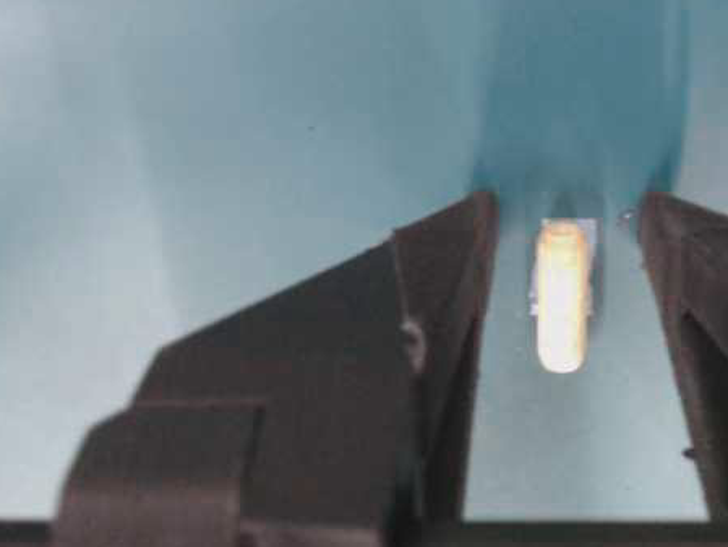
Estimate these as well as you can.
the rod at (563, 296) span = 2.4 cm
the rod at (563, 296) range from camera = 15.8 cm
